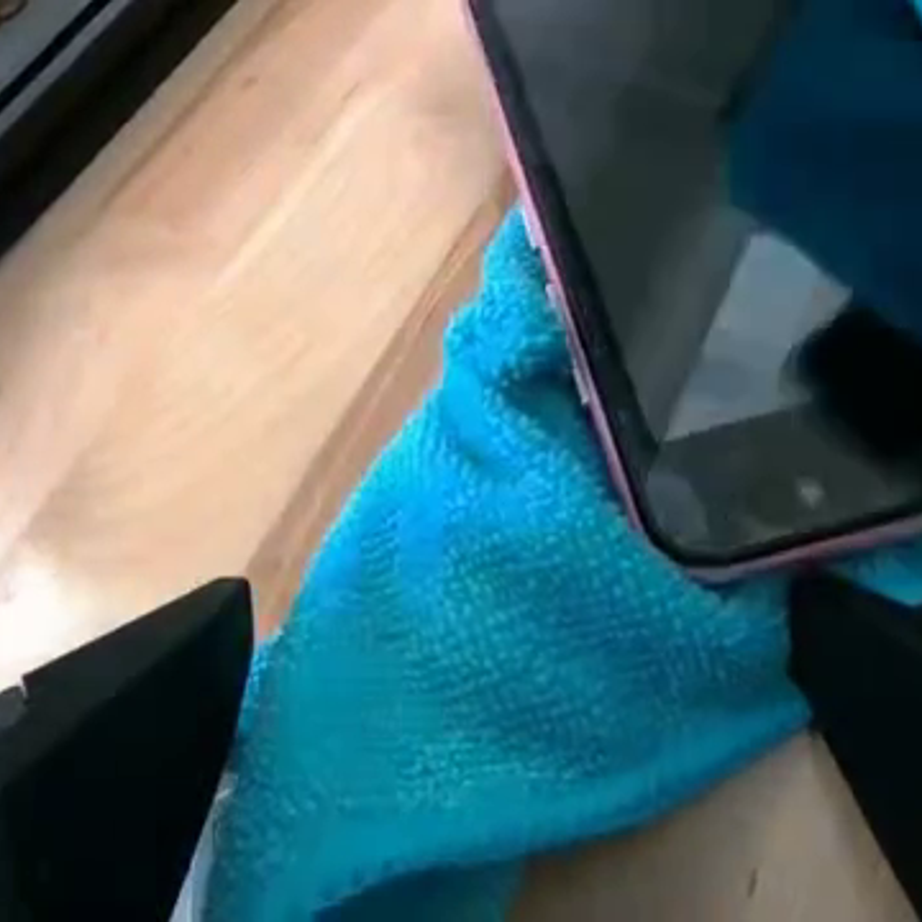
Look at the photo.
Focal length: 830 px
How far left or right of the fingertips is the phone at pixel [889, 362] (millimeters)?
About 45 millimeters right.
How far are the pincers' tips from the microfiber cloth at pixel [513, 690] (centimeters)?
That's about 1.4 centimeters.
